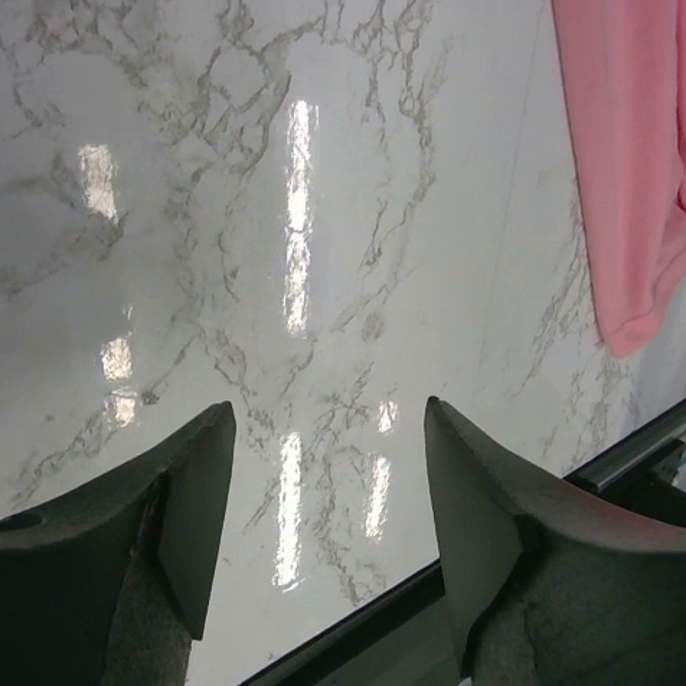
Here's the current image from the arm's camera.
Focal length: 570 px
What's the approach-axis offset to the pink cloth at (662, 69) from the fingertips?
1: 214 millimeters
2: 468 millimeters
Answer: 1
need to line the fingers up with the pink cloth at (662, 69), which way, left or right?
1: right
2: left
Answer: 1
